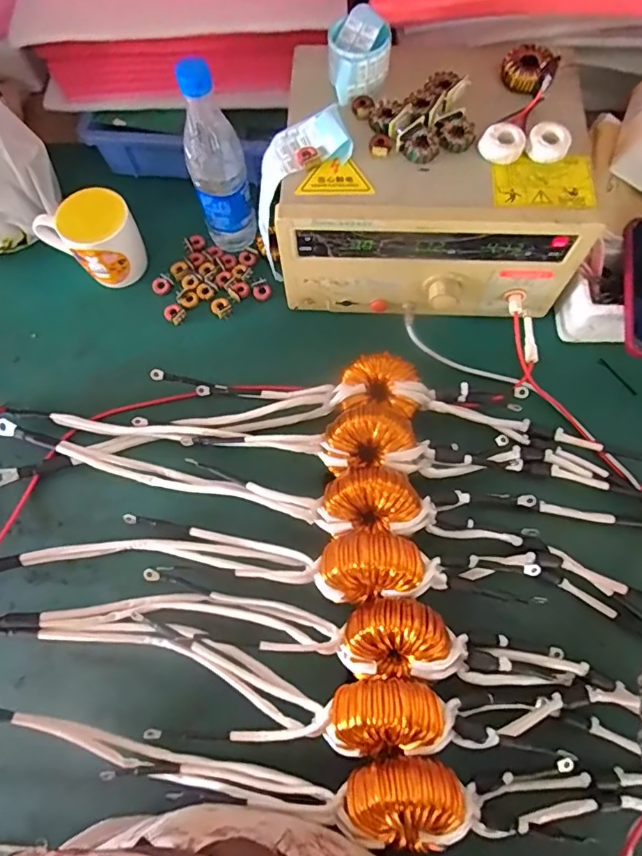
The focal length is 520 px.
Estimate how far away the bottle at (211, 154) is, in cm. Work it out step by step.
Edge pixels: (181, 59), (245, 250)
Real size ≈ 23.0 cm
Size in the image = √((245 − 181)² + (250 − 59)²) = 201 px
Distance from the camera = focal length × real size ÷ size in the image = 520 × 23.0 ÷ 201 = 59.5 cm
